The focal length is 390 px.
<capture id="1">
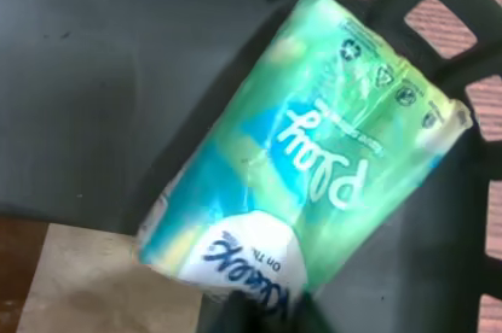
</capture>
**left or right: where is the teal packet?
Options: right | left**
right

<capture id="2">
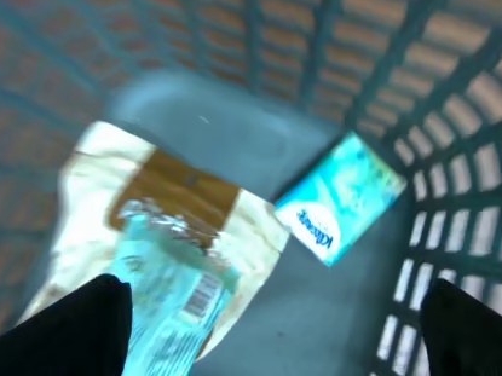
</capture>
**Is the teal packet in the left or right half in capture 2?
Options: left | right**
left

